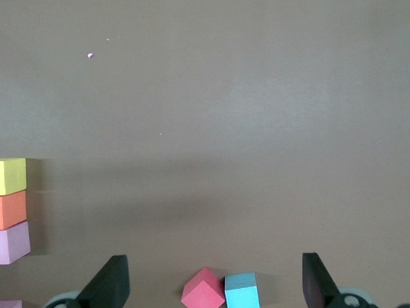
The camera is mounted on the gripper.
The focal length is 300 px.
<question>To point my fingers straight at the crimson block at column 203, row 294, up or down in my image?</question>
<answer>down</answer>
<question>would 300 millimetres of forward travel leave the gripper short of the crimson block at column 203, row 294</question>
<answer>Yes</answer>
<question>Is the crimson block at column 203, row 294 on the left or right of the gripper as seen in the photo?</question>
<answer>left</answer>
